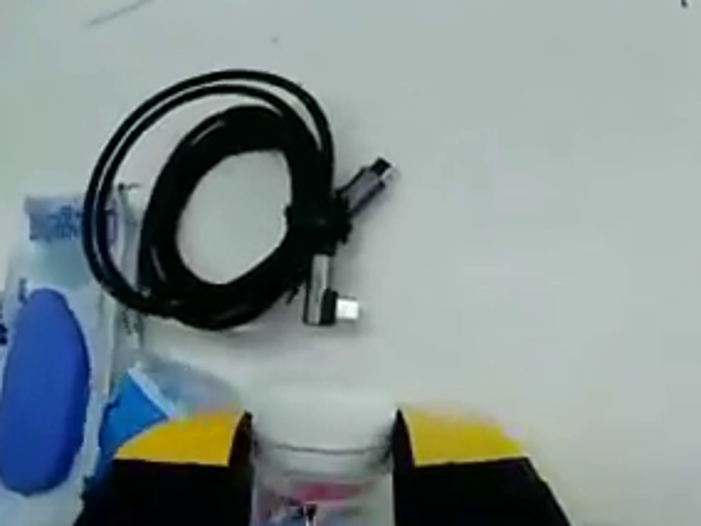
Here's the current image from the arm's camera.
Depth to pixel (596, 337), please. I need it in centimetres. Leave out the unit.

15.6

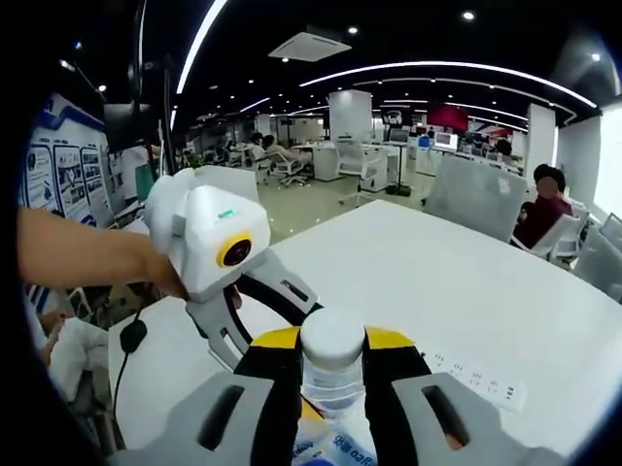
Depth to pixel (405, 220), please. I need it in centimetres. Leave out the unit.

76.1

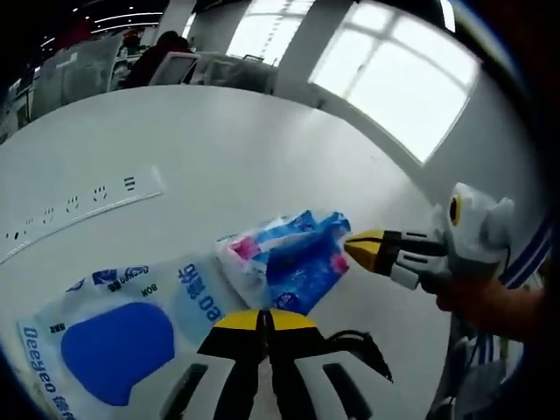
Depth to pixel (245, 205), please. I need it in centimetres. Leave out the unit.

23.3

